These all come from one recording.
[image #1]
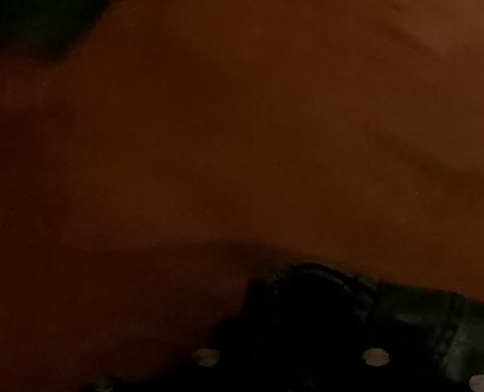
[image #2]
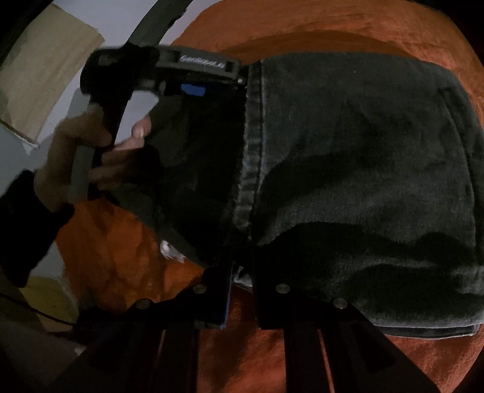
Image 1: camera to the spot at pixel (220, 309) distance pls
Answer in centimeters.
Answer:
Approximately 17.2 cm.
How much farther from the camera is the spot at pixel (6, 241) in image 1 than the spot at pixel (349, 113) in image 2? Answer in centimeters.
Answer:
4.1 cm.
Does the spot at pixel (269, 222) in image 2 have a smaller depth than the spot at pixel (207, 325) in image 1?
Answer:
Yep.
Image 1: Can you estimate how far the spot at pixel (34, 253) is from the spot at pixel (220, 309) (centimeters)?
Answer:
Approximately 11.0 cm.
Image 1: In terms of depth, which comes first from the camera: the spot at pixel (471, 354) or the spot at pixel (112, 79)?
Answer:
The spot at pixel (471, 354).
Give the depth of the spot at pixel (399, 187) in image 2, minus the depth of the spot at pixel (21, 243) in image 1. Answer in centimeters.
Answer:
-6.9 cm.
